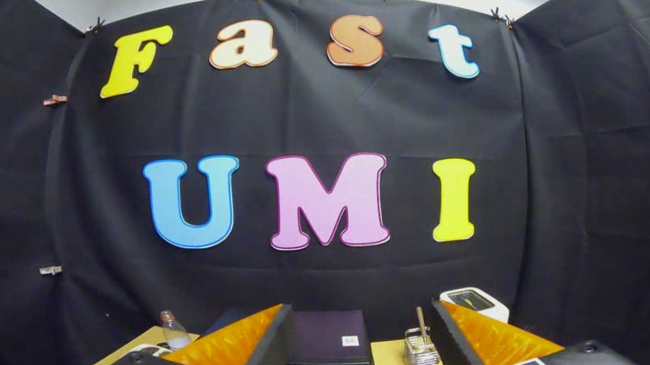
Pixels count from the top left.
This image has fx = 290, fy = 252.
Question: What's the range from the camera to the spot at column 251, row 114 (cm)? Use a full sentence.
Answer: From the viewpoint of this photo, the spot at column 251, row 114 is 90.8 cm away.

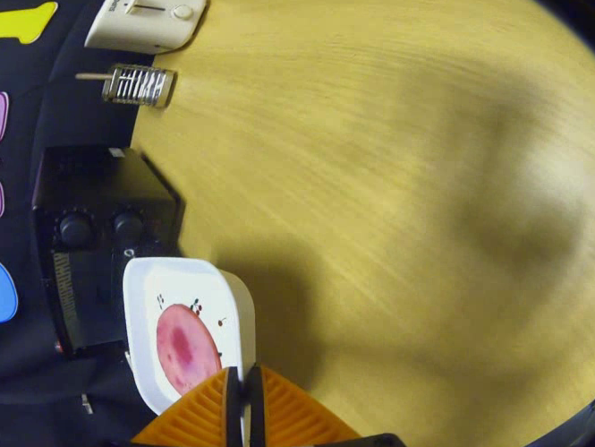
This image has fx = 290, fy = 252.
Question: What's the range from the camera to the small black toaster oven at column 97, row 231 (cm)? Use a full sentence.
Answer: From the viewpoint of this photo, the small black toaster oven at column 97, row 231 is 27.4 cm away.

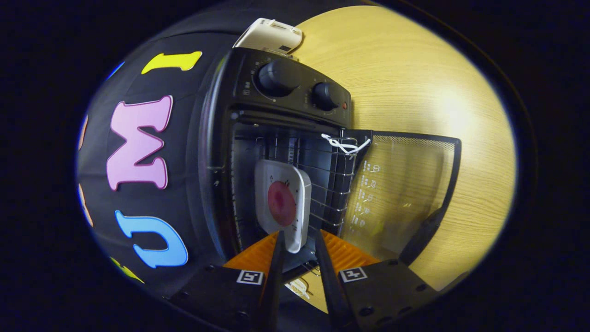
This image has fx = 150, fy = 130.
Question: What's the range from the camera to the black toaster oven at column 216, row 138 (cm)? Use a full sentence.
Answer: From the viewpoint of this photo, the black toaster oven at column 216, row 138 is 8.7 cm away.

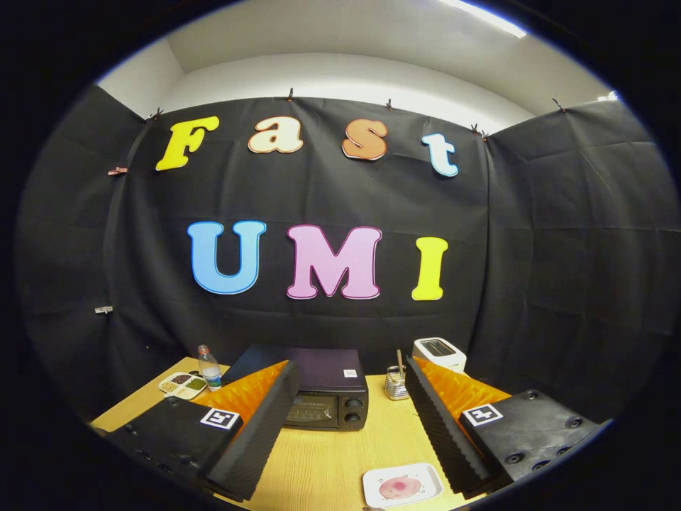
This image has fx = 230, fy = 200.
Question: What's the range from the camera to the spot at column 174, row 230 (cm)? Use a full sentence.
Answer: From the viewpoint of this photo, the spot at column 174, row 230 is 79.5 cm away.

